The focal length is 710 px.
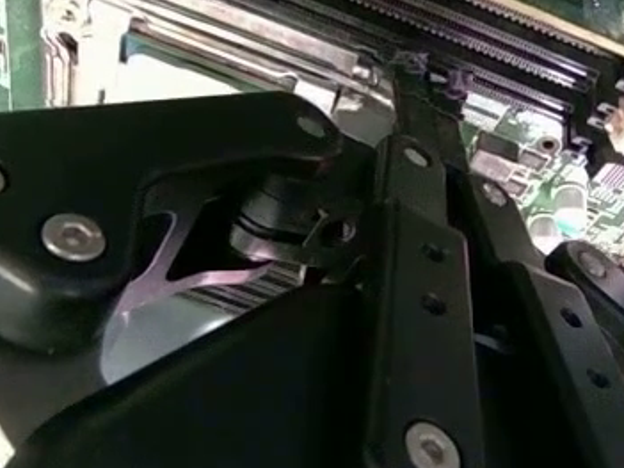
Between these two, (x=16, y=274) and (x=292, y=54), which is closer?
(x=16, y=274)

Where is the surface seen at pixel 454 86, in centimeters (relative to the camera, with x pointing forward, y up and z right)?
(14.9, 3.2, 3.1)

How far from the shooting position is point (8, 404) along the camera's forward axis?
70mm

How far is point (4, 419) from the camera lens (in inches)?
2.70

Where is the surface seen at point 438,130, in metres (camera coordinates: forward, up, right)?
(0.133, 0.020, 0.024)

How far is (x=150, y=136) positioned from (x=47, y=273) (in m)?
0.028

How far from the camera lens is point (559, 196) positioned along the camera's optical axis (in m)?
0.168

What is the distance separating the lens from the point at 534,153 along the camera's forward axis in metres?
0.164

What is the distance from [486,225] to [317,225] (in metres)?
0.027

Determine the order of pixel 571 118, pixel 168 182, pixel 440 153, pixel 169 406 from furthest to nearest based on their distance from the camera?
pixel 571 118, pixel 440 153, pixel 168 182, pixel 169 406

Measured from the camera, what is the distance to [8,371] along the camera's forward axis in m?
0.072

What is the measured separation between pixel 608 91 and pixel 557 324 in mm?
64

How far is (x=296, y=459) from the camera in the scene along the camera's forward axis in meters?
0.067

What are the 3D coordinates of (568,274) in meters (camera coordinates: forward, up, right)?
(0.115, -0.007, 0.042)

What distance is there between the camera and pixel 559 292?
0.096m

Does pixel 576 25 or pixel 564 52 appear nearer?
pixel 576 25

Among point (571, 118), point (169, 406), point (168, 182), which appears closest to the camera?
point (169, 406)

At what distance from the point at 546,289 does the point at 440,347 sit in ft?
0.089

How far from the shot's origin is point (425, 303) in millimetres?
83

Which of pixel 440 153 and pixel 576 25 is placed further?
pixel 440 153

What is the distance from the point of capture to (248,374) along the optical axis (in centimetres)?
7.3

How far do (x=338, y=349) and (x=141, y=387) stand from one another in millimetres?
23

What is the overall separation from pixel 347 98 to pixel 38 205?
0.095 meters
